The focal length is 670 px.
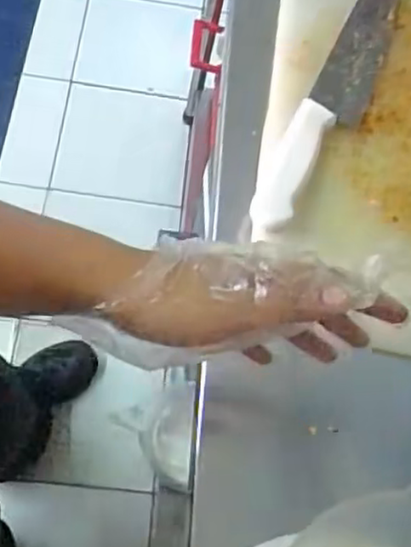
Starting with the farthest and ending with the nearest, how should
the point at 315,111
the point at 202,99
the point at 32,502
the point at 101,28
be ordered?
the point at 101,28, the point at 202,99, the point at 32,502, the point at 315,111

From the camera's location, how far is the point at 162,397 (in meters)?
1.174

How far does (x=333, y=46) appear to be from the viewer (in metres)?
0.621

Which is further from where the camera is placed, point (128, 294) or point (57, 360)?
point (57, 360)

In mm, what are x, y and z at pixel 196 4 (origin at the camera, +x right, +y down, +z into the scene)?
(-23, -749, 1827)

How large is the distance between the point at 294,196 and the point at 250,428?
260mm

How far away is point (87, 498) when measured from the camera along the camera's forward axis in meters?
1.286

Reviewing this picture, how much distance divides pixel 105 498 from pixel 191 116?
0.887m

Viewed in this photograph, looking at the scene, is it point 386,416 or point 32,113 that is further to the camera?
point 32,113

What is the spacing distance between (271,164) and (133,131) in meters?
1.231

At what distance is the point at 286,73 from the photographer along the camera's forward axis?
58.5 centimetres

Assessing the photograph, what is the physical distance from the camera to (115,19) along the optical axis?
1780mm

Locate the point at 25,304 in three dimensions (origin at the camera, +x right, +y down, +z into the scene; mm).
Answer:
(-94, 16, 353)

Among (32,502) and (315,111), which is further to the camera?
(32,502)

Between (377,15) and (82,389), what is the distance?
0.911 metres

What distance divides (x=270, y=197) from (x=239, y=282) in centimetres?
21.7

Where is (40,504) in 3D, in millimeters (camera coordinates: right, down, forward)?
(-305, 424, 1264)

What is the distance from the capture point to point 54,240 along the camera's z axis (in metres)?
0.342

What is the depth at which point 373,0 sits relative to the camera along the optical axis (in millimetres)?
656

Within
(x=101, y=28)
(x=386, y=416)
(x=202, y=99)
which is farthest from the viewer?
(x=101, y=28)

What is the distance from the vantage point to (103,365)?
1.423 metres

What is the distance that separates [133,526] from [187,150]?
0.881 metres

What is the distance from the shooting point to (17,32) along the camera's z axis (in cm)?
170.8
